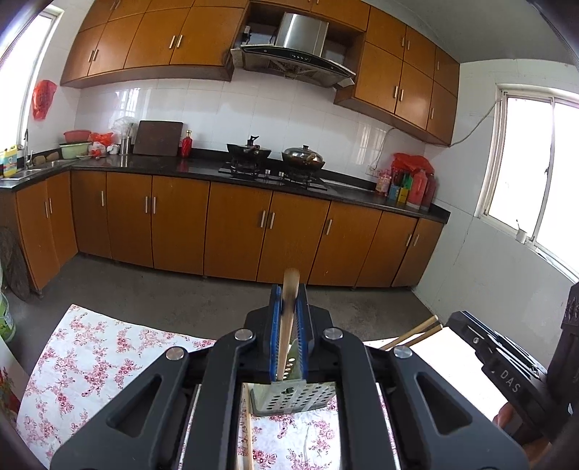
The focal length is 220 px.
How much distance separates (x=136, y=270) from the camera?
1.327 m

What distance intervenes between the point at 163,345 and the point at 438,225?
1.995 m

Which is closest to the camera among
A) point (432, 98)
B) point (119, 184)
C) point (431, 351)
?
point (431, 351)

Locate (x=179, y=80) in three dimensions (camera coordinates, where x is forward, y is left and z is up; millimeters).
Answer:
(1315, 877, 1243)

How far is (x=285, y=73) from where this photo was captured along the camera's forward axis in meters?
1.334

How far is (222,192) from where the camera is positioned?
4.025ft

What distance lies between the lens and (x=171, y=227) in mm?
1250

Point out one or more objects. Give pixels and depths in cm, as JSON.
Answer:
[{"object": "pale wooden chopstick", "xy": [288, 318], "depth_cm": 11.5}, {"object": "perforated grey-green plastic holder", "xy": [293, 398], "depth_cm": 24.4}]

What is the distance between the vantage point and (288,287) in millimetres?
115

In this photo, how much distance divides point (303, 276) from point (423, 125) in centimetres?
157.1

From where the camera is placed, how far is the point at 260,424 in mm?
244

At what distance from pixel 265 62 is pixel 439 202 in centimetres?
185.0

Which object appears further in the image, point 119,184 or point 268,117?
point 268,117

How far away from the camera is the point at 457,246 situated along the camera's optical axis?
1452 millimetres

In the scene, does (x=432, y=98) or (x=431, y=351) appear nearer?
(x=431, y=351)

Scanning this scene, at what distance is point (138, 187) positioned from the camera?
1101 mm

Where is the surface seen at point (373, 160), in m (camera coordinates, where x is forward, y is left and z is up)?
(1.869, -0.778, 0.683)

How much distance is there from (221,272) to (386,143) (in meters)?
1.790
